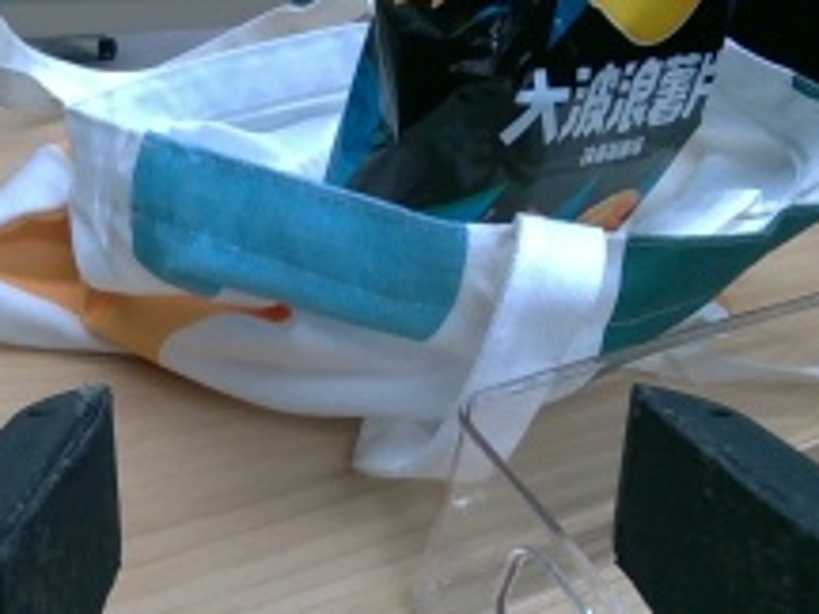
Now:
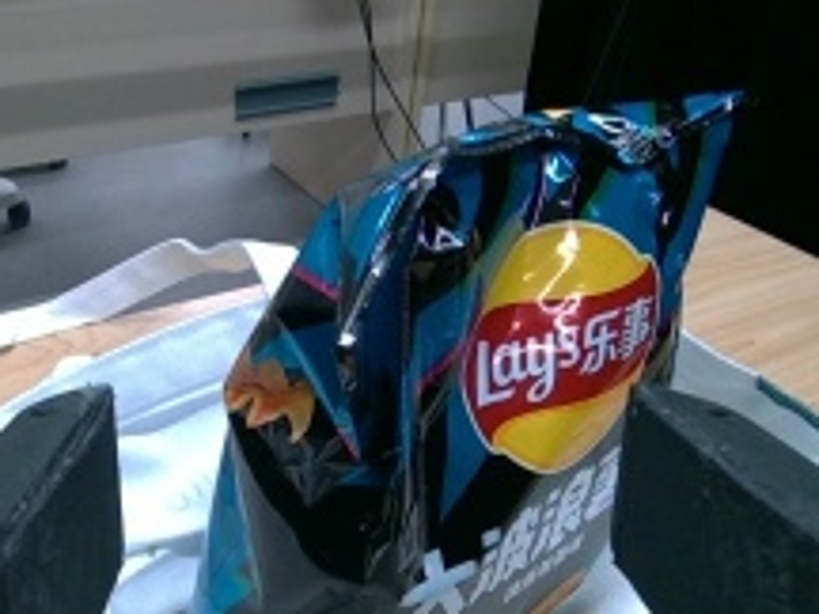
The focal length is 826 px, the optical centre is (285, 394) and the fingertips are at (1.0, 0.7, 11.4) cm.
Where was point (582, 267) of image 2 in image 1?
out of view
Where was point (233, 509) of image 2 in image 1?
[371, 80]
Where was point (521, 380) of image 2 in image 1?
out of view
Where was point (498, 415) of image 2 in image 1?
out of view
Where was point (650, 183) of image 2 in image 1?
out of view
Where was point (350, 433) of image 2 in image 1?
out of view
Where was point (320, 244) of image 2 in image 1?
out of view
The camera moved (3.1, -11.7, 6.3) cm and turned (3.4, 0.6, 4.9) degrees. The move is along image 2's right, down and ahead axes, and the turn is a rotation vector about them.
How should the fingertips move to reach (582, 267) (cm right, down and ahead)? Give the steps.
Same point in image 1: out of view, so can't triangulate
Depth ~ 18.3 cm
Right of the camera = (x - centre x) * depth / focal length = (582 - 285) * 18.3 / 826 = 6.6 cm
Down from the camera = (y - centre y) * depth / focal length = (267 - 394) * 18.3 / 826 = -2.8 cm
From the fingertips = (right, down, depth) - fingertips = (6.6, -2.8, 18.3) - (1.0, 0.7, 11.4) = (5.6, -3.5, 6.9) cm
Between the fingers? no
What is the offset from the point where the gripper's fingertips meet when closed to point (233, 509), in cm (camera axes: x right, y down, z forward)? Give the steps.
Same point in image 1: (371, 80)
Lens distortion: small
Without the rotation = (371, 80) rotated by (-3.4, -0.6, -4.9) degrees = (336, 129)
Parallax in y = 129 - 509 = -380 px
Pixels from centre = 129 - 394 = -265 px
Depth = (focal length * move down - pixels from centre * move ahead) / parallax = (826 * (-11.7) - (-265) * 6.3) / (-380) = (-9664.2 - (-1669.5)) / (-380) = -7994.7 / (-380) = 21.0 cm
Right of the camera = (x - centre x) * depth / focal length = (233 - 285) * 21.0 / 826 = -1.3 cm
Down from the camera = (y - centre y) * depth / focal length = (509 - 394) * 21.0 / 826 = 2.9 cm
From the fingertips = (right, down, depth) - fingertips = (-1.3, 2.9, 21.0) - (1.0, 0.7, 11.4) = (-2.3, 2.2, 9.6) cm
Between the fingers? no
